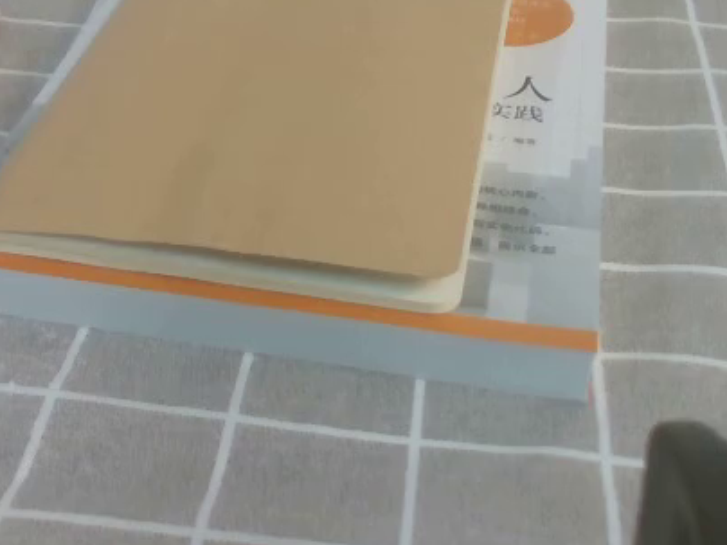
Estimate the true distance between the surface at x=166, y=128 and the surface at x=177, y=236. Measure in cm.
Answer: Looks like 5.2 centimetres.
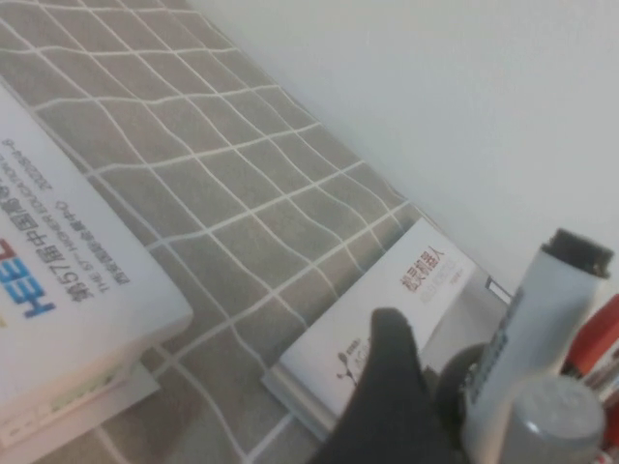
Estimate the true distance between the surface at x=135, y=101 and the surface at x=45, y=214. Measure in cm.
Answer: Looks like 16.0 centimetres.
